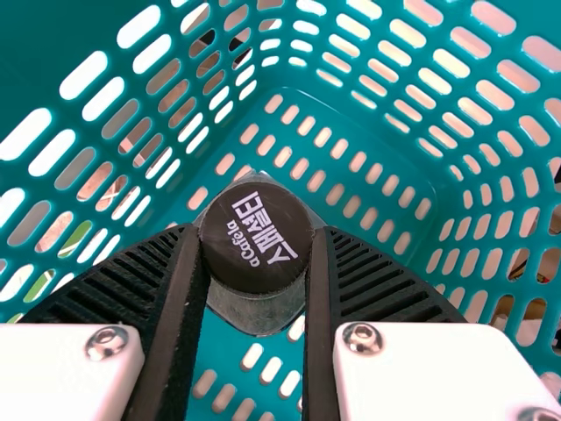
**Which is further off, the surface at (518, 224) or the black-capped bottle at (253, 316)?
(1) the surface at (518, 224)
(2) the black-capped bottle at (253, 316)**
(1)

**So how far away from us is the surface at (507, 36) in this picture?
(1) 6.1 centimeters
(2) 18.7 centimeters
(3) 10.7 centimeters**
(2)

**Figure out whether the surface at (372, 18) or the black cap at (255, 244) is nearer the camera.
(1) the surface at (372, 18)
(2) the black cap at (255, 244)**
(2)

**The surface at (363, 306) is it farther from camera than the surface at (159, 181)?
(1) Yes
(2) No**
(2)

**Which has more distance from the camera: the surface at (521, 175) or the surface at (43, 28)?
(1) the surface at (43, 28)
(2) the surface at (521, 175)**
(2)

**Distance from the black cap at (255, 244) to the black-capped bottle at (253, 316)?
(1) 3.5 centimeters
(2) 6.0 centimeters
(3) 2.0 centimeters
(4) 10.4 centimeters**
(1)

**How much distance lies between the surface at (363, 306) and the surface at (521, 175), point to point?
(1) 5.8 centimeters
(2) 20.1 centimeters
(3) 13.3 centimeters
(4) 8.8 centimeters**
(2)

